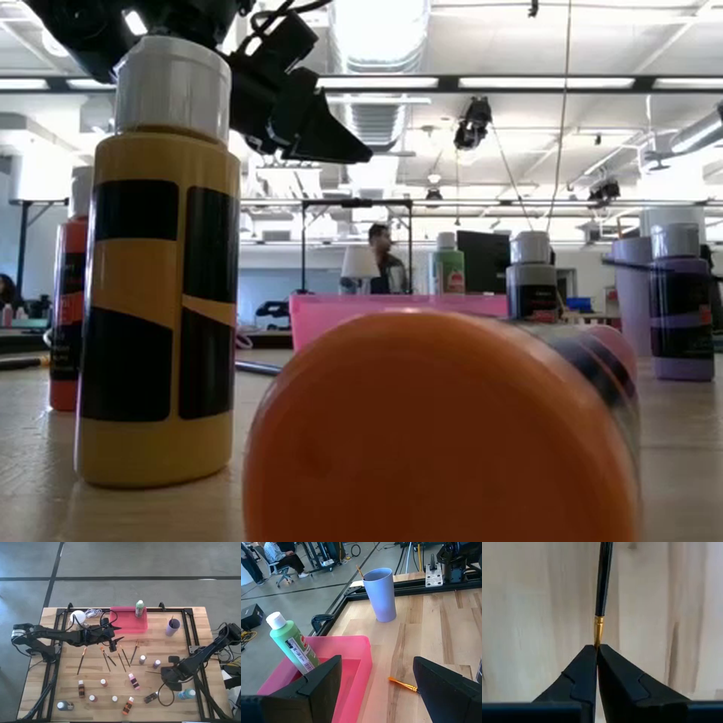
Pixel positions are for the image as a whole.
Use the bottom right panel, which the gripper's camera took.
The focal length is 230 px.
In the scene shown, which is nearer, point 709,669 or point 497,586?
point 497,586

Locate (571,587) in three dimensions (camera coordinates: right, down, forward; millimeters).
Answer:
(-20, -28, 141)

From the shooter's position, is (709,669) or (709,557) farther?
(709,669)

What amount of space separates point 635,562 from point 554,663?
86mm

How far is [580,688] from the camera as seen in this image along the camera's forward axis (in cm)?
6.6

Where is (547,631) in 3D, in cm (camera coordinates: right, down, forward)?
(-3.7, -0.1, 14.8)

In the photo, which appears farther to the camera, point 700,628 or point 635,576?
point 700,628

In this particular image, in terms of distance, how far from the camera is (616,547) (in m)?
0.137

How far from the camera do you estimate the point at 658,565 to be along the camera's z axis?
14.6cm

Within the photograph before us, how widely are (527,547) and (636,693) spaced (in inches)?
4.19

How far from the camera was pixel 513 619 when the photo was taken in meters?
0.142

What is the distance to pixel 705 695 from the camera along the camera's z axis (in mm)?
187

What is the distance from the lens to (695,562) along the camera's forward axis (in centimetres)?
14.9

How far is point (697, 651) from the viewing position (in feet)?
0.565

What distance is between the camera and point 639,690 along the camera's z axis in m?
0.067

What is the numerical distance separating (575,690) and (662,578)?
0.357 ft

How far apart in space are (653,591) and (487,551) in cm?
10.6
